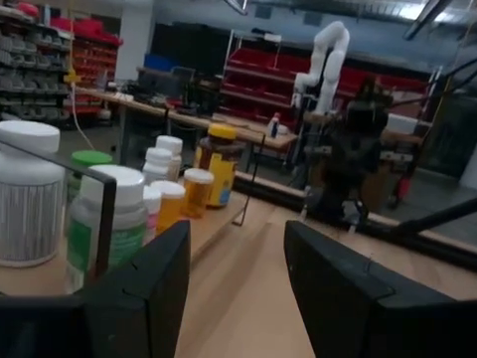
[request] how far forward along the gripper's axis is the small white bottle seen at (157, 154) relative to the finger tips
No need to be exact.
[reply] That'd be 380 mm.
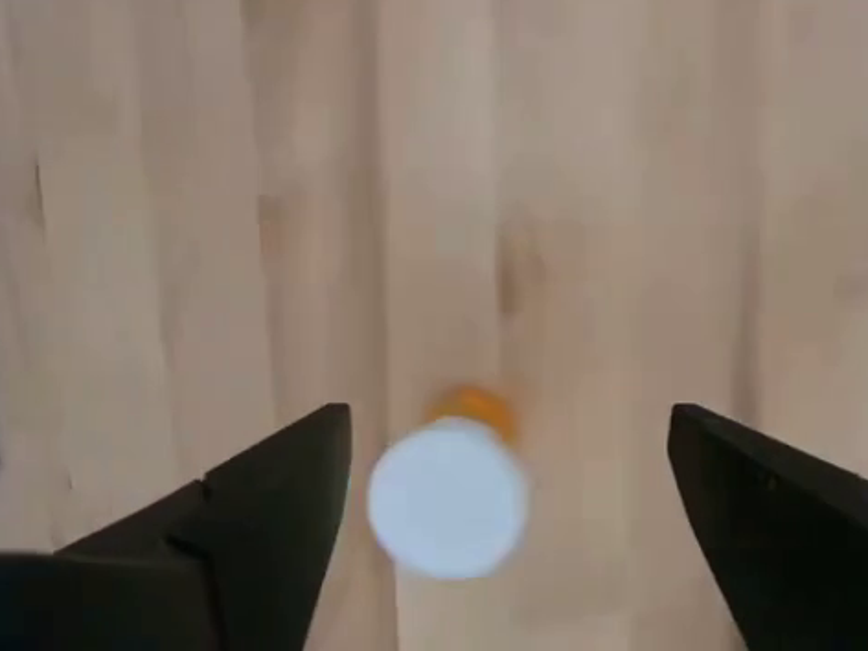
[request] how far forward along the gripper's axis is the white cap seen at (447, 491) relative to the finger tips
No need to be exact.
[reply] That'd be 42 mm.
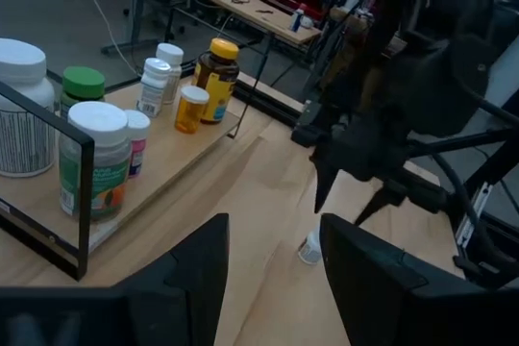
[request] how far forward along the gripper's axis is the small white bottle seen at (157, 68) relative to the finger tips
No need to be exact.
[reply] That'd be 414 mm.
